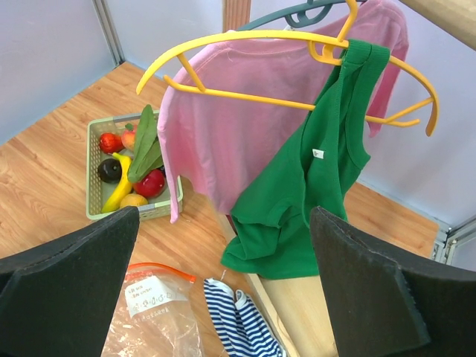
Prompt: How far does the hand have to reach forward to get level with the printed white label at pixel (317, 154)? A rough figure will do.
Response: 0.19 metres

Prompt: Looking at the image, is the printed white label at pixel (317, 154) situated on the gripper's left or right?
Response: Right

